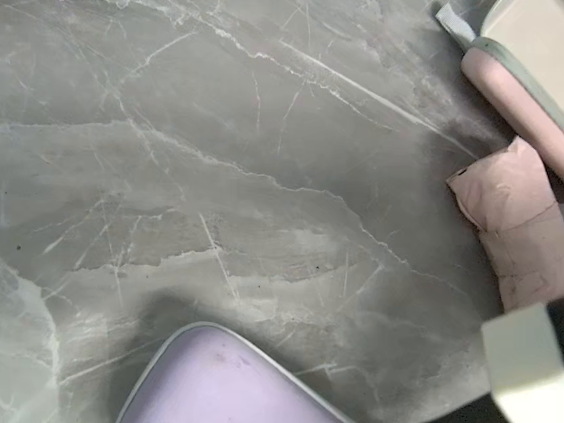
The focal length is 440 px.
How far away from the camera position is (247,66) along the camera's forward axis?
304mm

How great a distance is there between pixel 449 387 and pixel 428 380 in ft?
0.057

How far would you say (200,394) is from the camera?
0.641ft

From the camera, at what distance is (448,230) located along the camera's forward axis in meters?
0.340

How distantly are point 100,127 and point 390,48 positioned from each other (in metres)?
0.241

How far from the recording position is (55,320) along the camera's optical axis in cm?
20.6

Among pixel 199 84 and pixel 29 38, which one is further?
pixel 199 84

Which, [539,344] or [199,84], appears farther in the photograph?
[199,84]

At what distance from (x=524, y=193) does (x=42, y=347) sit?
0.311 m

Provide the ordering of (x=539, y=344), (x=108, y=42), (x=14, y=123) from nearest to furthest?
(x=539, y=344) < (x=14, y=123) < (x=108, y=42)

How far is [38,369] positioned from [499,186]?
0.988 feet

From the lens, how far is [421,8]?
405 mm

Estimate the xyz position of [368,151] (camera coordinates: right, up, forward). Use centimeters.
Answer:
(6.0, 3.9, 32.9)

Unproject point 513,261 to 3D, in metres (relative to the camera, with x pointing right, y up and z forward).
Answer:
(0.159, -0.034, 0.321)

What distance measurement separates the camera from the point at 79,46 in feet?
0.837

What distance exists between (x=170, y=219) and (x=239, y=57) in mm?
121

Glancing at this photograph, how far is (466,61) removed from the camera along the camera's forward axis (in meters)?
0.363

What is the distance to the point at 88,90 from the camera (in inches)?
9.80

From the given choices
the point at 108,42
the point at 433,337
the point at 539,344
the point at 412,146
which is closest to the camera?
the point at 539,344

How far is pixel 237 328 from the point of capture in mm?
245

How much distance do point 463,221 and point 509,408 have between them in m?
0.240

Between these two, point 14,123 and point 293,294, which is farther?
point 293,294

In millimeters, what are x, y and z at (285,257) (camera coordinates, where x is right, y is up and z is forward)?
(1, -28, 272)
